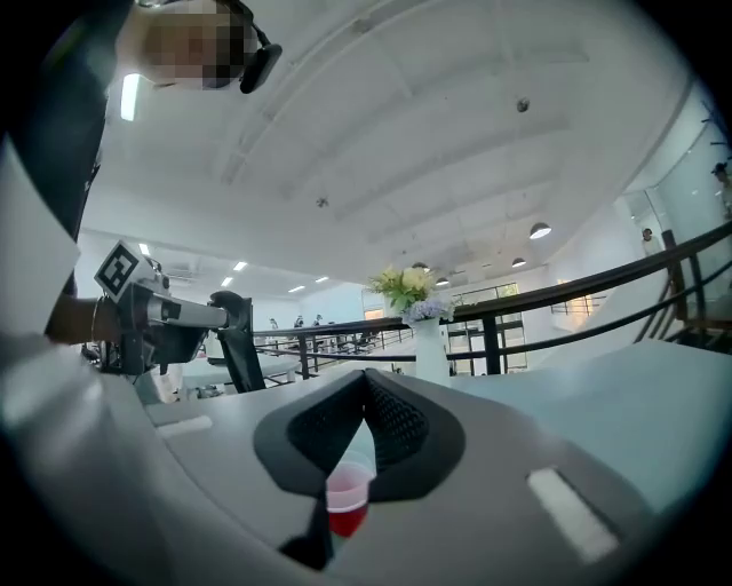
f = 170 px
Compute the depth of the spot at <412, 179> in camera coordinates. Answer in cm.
approximately 311.5 centimeters
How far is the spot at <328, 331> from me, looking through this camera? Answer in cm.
approximately 122.9 centimeters
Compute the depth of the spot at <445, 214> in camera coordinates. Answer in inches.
approximately 162.3 inches
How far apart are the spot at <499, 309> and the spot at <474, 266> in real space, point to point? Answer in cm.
approximately 604.6 centimeters
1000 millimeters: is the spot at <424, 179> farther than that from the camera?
yes
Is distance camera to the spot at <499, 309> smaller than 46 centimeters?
no
